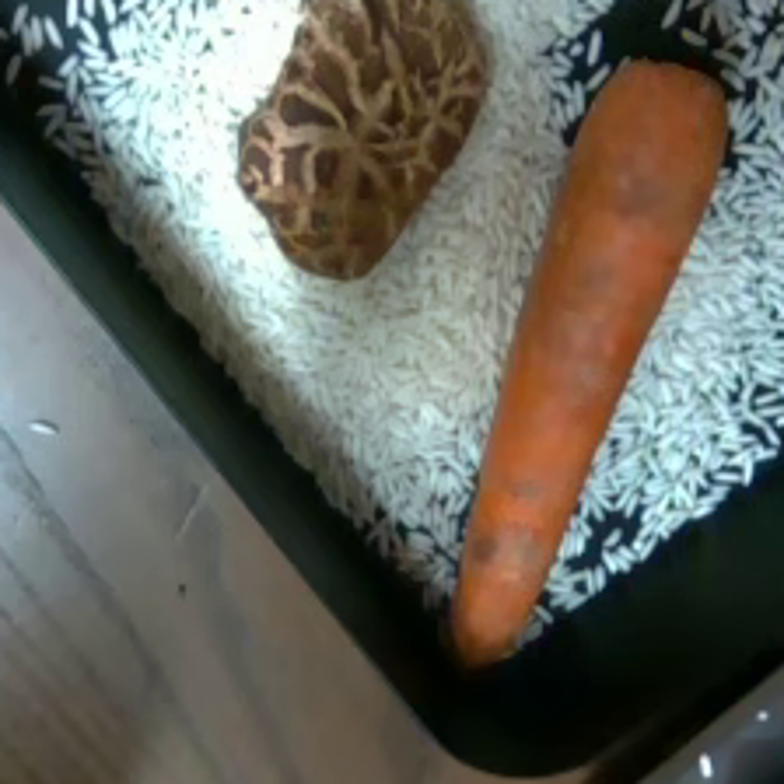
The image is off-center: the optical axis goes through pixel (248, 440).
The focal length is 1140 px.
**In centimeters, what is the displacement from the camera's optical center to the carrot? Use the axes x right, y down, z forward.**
(7.6, -5.7, 21.5)

